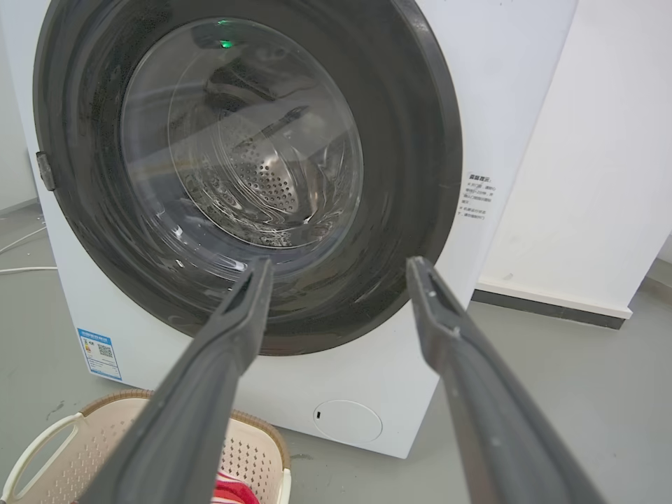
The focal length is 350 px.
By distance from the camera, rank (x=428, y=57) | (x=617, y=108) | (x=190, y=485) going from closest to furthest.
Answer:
(x=190, y=485) → (x=428, y=57) → (x=617, y=108)

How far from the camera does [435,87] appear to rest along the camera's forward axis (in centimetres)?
29.3

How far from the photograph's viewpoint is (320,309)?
44.5 centimetres

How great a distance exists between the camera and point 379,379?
1.719ft

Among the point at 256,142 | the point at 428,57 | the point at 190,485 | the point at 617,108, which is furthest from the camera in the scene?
the point at 617,108

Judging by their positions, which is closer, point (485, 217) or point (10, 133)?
point (485, 217)

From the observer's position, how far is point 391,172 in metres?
0.36

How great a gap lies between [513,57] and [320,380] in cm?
48.7

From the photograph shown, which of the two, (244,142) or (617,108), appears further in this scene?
(617,108)

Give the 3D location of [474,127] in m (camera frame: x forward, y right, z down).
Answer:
(0.342, 0.138, -0.124)

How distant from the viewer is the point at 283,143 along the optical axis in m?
0.43

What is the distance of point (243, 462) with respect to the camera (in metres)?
0.52

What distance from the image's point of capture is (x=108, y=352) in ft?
2.04

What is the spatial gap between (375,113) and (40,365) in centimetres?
84.6

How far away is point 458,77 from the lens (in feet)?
1.07

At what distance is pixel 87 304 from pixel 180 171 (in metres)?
0.30

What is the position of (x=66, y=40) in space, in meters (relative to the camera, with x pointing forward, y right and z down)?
(0.355, -0.290, -0.228)

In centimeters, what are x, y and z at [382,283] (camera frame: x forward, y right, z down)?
(40.2, 5.3, 3.5)

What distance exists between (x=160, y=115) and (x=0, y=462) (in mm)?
617

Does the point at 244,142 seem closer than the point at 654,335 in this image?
Yes

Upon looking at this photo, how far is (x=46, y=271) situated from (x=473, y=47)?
121.7cm

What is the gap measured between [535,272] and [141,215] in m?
1.06

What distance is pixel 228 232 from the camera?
499 millimetres
